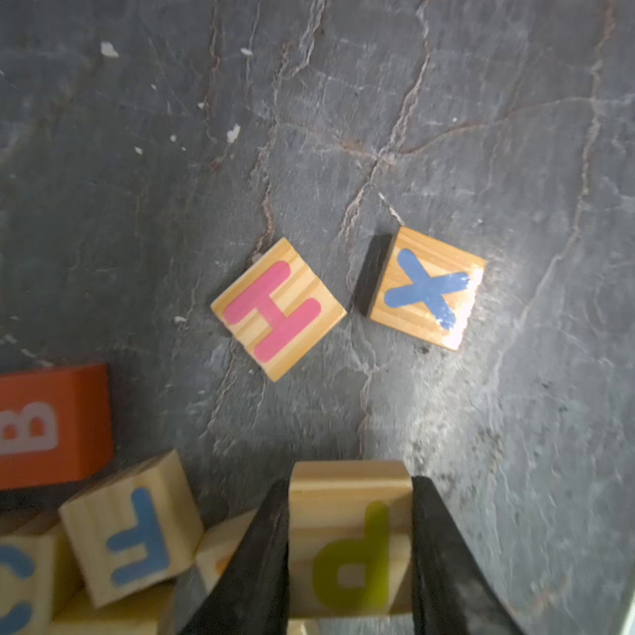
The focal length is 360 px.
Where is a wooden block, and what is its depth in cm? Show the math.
Position in the image: (429, 281)
Opposite edges: (411, 334), (444, 243)
Apparent size = √((444 − 411)² + (334 − 243)²) = 97 px
Physical size ≈ 2.9 cm
Distance = focal length × physical size / apparent size = 360 × 2.9 / 97 = 10.8 cm
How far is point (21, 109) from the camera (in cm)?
11.5
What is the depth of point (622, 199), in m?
0.13
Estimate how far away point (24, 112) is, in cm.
11.5
